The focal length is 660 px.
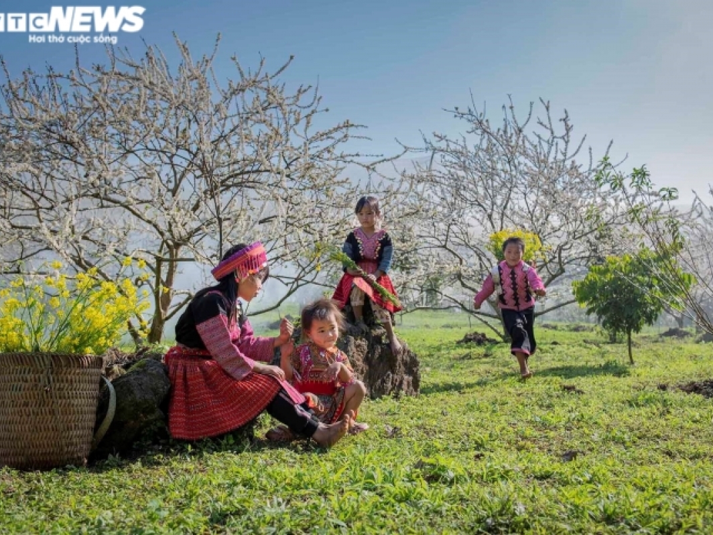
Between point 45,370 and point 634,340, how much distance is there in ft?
46.4

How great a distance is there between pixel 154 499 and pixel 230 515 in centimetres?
41

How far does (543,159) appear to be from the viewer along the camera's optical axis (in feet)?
49.0

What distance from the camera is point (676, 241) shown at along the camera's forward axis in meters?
8.55

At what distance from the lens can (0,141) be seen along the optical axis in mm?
9450

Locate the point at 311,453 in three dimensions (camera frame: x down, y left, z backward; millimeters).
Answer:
(1219, 292, -4361)

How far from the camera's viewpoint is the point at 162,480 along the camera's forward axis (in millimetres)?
3682

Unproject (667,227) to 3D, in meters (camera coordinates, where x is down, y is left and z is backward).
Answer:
(-0.55, -4.28, -9.07)

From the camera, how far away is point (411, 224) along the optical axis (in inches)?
553

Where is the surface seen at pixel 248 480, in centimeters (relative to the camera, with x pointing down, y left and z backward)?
(111, 56, -347)

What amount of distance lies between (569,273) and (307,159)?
1254cm

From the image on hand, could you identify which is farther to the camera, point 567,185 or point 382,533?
point 567,185

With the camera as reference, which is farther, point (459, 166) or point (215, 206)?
point (459, 166)

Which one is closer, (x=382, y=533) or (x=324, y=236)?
(x=382, y=533)

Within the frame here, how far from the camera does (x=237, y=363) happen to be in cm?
446

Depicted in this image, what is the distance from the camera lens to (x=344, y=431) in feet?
14.9

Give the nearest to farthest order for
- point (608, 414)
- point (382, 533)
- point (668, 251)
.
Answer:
1. point (382, 533)
2. point (608, 414)
3. point (668, 251)

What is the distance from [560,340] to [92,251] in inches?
421

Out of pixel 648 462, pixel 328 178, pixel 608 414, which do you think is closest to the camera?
pixel 648 462

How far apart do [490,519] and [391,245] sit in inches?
182

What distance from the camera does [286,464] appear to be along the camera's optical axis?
4043 millimetres

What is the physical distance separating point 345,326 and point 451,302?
1031 centimetres

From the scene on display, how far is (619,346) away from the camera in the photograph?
1385 cm
